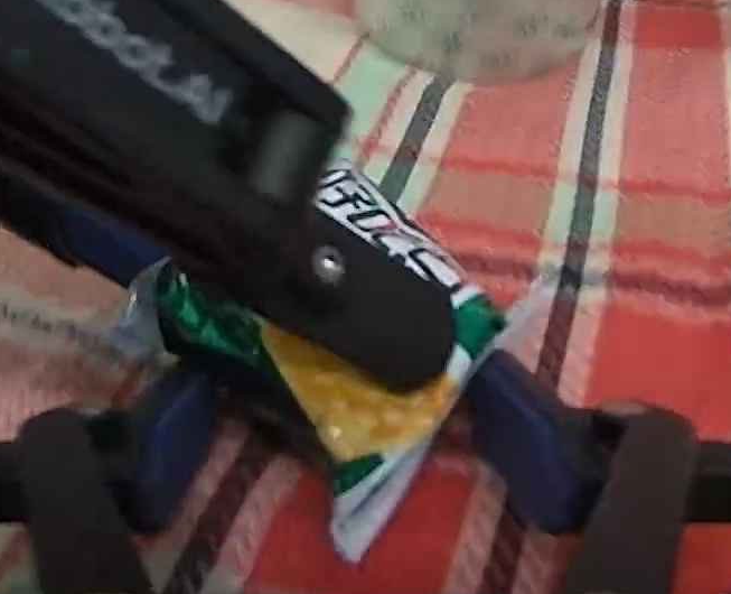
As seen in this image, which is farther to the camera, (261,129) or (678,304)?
(678,304)

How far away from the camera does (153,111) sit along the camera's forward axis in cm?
6.8

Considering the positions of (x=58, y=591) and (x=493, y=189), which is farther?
(x=493, y=189)

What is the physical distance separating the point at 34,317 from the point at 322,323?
101 millimetres

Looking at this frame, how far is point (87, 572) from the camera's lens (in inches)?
2.58

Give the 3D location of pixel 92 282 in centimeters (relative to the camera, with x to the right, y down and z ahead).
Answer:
(-6.3, -0.2, 18.7)

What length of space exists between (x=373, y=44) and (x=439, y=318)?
17.4cm

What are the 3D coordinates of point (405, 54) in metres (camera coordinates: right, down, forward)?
(0.013, -0.075, 0.251)

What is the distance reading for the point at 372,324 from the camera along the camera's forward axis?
0.11m

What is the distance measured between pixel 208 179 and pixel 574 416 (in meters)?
0.06

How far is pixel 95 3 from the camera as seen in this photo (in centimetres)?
6.2

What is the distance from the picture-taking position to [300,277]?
9.9cm

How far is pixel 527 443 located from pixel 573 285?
0.08m

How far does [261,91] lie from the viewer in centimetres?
7.6

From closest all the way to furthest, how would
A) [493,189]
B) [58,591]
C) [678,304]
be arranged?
1. [58,591]
2. [678,304]
3. [493,189]

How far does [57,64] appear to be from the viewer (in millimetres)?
61

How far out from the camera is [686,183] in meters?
0.21

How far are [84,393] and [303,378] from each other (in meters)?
0.06

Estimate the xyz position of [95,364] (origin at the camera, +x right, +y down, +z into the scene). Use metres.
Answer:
(-0.056, 0.015, 0.168)

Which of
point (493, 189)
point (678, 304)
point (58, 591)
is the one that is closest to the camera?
point (58, 591)

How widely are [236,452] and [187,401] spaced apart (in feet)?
0.11

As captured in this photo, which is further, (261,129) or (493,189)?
(493,189)

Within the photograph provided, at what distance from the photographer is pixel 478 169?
0.21m
